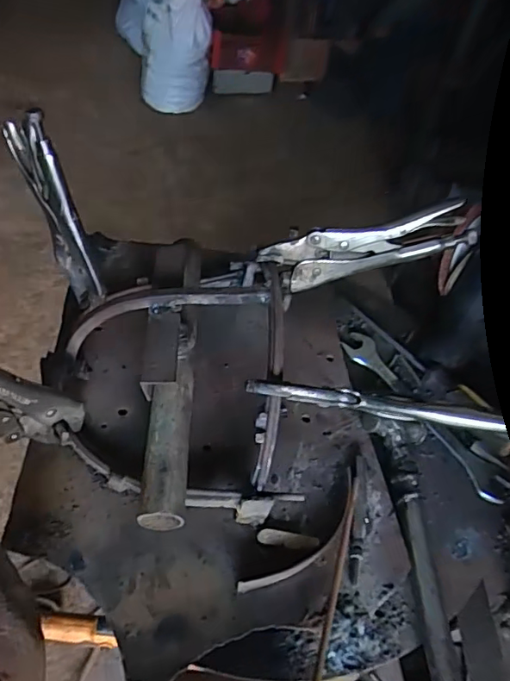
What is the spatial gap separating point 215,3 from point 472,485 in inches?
99.70

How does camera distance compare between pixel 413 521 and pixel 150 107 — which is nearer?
pixel 413 521

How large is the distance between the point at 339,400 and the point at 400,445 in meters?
0.146

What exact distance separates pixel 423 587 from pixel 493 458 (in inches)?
6.14

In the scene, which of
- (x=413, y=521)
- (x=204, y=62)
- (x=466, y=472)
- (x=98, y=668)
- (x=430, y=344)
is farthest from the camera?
(x=204, y=62)

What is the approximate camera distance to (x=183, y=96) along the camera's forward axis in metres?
2.514

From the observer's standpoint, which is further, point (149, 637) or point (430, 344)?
point (430, 344)

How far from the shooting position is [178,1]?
2309mm

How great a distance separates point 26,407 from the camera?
1.184ft

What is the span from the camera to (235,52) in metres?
2.466

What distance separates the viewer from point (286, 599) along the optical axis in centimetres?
39.3

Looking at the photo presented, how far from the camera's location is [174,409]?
1.389 feet

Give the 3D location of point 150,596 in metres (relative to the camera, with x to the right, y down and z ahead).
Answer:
(-0.073, 0.177, 0.376)

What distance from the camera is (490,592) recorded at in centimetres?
45.2

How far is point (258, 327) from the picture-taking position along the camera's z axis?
1.839ft

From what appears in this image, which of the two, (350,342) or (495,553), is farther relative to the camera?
(350,342)

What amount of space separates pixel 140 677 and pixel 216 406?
214mm

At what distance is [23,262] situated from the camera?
5.609 ft

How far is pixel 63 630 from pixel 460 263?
576 mm

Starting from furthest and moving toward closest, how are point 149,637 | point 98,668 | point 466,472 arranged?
point 98,668, point 466,472, point 149,637

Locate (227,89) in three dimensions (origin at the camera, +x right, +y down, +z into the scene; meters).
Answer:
(-0.138, -1.234, 2.669)

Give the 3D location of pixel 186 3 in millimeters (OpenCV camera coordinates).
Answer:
(-290, -1427, 2298)

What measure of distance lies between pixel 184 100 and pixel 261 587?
2516mm
